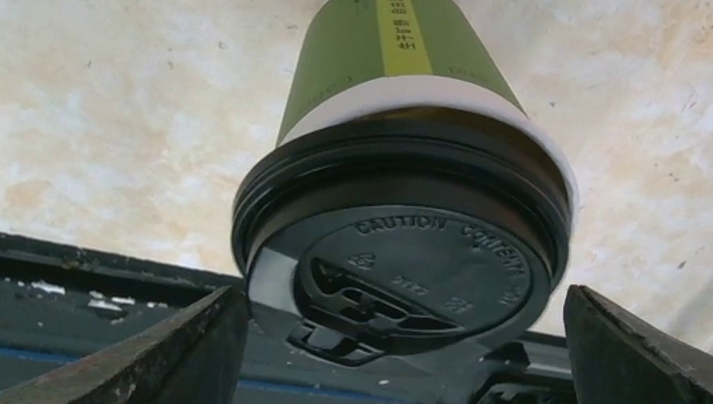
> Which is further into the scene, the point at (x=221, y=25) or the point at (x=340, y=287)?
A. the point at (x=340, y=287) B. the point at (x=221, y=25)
B
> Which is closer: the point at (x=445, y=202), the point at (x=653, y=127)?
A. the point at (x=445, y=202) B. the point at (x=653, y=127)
A
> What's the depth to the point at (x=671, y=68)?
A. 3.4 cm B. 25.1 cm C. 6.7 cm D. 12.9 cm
B
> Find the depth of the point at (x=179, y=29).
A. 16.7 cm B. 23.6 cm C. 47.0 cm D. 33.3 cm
B
